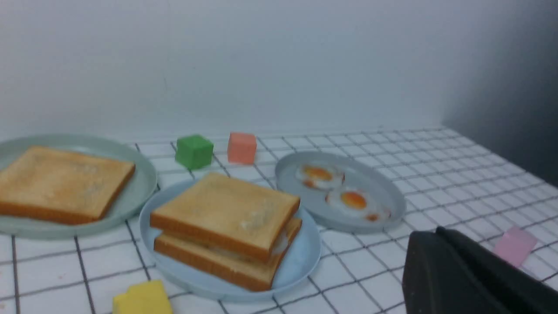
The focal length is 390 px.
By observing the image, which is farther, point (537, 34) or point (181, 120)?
point (537, 34)

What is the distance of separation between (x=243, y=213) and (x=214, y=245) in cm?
4.7

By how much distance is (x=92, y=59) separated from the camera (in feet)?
1.587

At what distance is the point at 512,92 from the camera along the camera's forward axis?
3.459 feet

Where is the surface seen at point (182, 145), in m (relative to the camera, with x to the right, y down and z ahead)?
(-0.129, -0.022, 0.516)

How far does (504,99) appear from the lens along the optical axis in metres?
1.050

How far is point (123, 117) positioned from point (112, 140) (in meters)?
0.054

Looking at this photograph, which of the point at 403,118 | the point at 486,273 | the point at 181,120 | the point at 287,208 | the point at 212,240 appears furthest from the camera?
the point at 403,118

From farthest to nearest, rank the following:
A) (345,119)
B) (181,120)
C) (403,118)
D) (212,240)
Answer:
(403,118)
(345,119)
(181,120)
(212,240)

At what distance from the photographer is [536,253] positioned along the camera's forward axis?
21.29 inches

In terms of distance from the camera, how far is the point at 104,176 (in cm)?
43.3

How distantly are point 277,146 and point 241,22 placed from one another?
20.3cm

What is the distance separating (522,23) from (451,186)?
519mm

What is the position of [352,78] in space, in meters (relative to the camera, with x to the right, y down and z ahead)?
(0.132, -0.153, 0.726)

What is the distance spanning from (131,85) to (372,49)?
42.5cm

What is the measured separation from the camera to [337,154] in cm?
68.3

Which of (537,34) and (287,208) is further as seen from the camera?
(537,34)

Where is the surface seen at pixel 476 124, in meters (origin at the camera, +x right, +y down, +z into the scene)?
(0.514, -0.098, 1.041)

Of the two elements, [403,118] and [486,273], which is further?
[403,118]

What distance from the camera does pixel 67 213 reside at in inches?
14.51

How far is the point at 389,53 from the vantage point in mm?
744

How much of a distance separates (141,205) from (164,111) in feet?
0.647

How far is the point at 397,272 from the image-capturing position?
0.435m
